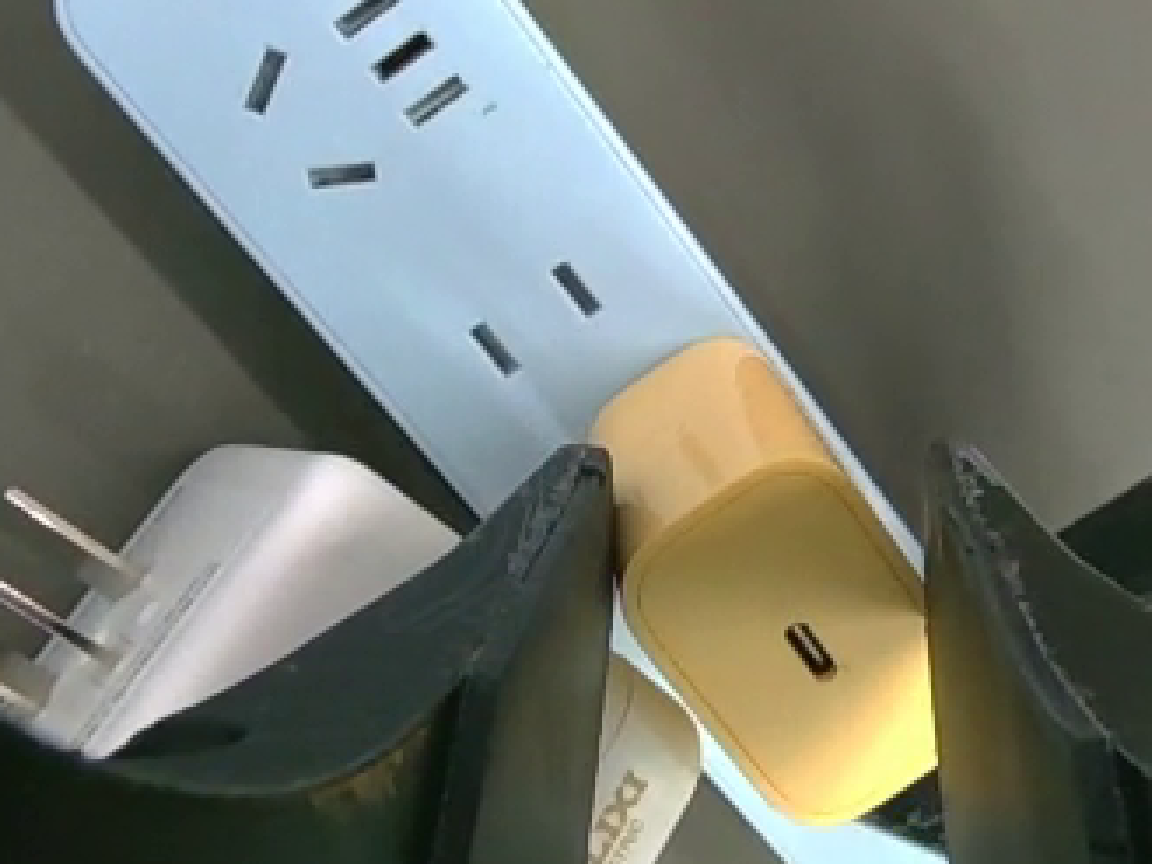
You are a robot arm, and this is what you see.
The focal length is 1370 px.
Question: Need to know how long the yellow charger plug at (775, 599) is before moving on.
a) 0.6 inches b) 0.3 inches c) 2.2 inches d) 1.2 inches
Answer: c)

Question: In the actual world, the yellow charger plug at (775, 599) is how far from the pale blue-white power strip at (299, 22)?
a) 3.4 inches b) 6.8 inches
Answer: a)

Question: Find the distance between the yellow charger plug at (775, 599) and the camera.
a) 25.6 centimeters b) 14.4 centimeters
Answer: b)

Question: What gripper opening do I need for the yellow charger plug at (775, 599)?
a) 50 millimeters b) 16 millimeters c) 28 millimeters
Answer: c)

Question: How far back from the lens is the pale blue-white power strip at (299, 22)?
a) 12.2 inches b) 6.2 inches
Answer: b)

